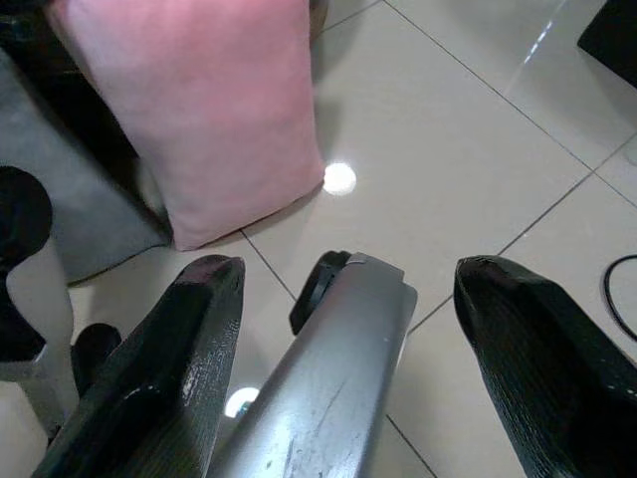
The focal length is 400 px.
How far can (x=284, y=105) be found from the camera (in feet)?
1.579

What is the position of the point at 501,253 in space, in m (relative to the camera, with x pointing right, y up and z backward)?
(0.305, -0.029, -0.660)

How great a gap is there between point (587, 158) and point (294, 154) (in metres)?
0.590

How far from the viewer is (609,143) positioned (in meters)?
0.785

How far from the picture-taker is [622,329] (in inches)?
24.34

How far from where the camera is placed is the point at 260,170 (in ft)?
1.784

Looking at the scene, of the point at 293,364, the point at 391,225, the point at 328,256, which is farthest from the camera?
the point at 391,225

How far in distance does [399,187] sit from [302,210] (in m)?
0.176

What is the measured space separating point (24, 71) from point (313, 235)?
425 mm

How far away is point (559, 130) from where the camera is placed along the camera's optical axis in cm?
79.1

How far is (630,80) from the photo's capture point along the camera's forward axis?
835 millimetres

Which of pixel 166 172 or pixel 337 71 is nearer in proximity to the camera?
pixel 166 172

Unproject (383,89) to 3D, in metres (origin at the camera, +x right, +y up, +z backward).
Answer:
(0.135, 0.289, -0.795)

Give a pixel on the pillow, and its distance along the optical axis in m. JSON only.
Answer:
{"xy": [214, 110], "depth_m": 0.441}

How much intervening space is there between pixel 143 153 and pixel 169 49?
0.136 metres

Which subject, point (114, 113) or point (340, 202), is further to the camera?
point (340, 202)

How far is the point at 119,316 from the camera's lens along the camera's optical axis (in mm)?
596

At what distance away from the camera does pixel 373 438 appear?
0.174 metres
